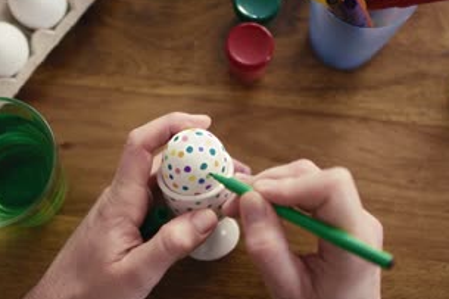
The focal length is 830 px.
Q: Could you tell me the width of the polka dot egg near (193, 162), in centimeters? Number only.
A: 4.5
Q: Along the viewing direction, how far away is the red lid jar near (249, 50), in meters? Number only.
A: 0.659
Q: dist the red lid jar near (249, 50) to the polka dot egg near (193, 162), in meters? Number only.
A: 0.167
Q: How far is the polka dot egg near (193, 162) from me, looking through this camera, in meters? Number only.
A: 0.524
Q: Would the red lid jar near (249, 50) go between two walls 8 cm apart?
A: Yes.
